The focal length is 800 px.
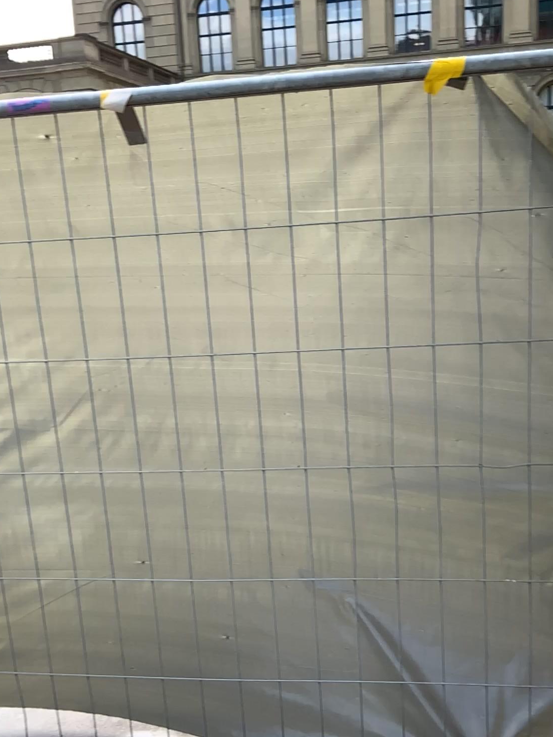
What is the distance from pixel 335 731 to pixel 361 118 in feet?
5.57

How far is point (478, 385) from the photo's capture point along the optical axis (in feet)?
6.58

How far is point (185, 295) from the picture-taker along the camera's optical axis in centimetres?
218

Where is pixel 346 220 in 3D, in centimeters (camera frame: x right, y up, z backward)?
(17, 36, -197)

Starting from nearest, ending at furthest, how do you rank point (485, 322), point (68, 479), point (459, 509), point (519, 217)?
point (519, 217) → point (485, 322) → point (459, 509) → point (68, 479)

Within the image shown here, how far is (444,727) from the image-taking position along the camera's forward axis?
85.7 inches

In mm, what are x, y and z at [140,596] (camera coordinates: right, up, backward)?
(-442, -738, -2579)

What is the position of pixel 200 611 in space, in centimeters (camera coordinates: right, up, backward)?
(-24, -78, -254)

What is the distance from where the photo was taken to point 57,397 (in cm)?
241

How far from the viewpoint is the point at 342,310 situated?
2.08m

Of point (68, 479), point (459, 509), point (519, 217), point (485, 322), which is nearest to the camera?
point (519, 217)

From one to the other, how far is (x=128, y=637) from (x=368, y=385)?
3.93ft

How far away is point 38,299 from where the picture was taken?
228 centimetres

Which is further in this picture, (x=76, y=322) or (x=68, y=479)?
(x=68, y=479)

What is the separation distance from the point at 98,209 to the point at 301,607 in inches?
51.5

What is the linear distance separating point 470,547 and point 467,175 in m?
1.00

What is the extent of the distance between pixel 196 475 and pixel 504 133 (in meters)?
1.30

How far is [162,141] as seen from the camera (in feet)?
6.35

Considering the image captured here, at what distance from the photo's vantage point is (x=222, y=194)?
2.01 m

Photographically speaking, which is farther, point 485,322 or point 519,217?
point 485,322

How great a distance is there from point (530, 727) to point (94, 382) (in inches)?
60.8

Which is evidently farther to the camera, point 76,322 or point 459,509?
point 76,322

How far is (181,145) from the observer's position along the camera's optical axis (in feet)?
6.35
